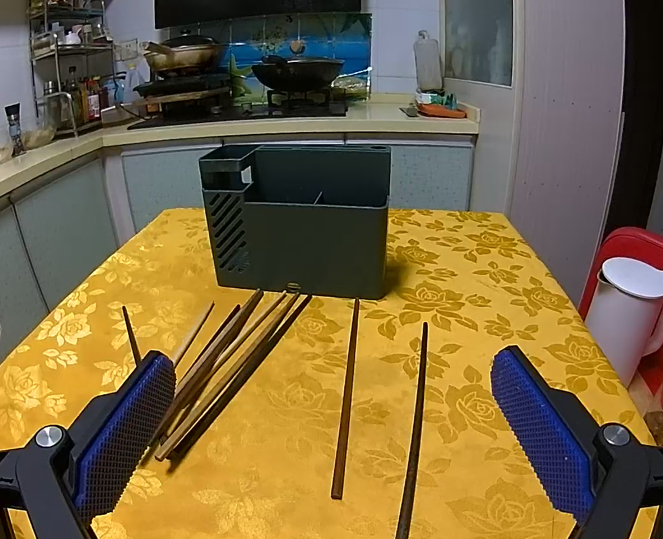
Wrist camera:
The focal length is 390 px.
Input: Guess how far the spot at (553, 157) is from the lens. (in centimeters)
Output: 80.2 cm.
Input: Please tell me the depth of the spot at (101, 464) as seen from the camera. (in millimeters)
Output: 65 mm.
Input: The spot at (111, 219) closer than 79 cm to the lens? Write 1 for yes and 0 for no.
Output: 0
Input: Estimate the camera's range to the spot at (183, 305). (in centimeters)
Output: 44.6 cm.
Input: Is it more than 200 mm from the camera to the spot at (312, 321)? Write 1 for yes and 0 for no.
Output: 1
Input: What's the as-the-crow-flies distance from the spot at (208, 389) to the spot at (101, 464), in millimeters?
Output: 275 mm.
